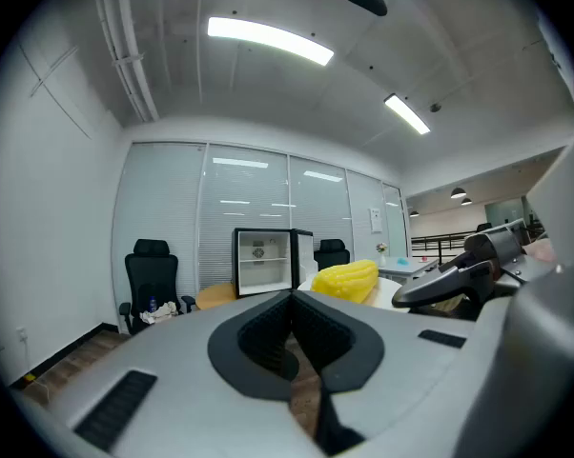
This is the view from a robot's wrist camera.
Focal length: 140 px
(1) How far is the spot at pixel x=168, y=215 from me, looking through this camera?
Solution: Around 1.257m
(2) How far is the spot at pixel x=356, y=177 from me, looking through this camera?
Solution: Around 2.348m
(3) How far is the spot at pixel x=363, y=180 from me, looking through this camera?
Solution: Around 2.433m
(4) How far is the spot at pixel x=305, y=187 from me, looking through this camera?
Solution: Around 1.907m
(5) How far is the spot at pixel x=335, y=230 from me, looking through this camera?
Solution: Around 2.006m
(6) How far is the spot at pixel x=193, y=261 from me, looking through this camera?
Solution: Around 1.309m
